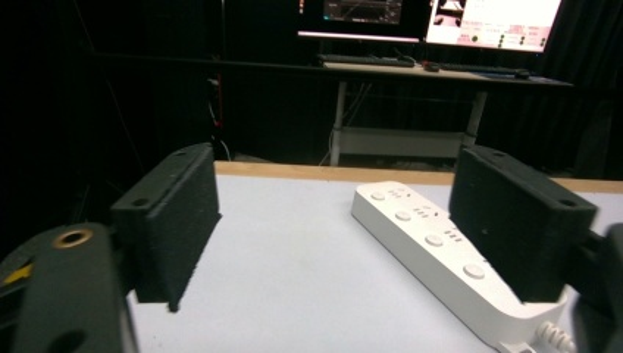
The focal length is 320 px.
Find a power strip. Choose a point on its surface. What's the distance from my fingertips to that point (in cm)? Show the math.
Where the fingertips would meet: at (340, 182), depth ≈ 11.2 cm
Power strip: at (406, 221), depth ≈ 30.8 cm
Ahead = object depth - fingertip depth = 30.8 - 11.2 = 19.6 cm
Right of the fingertips ≈ 8.1 cm
Down from the fingertips ≈ 4.1 cm
Distance = √(ahead² + right² + down²) = √(19.6² + 8.1² + 4.1²) = 21.6 cm
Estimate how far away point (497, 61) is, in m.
2.03
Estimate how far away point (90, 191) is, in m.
1.24
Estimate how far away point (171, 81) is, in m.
1.32
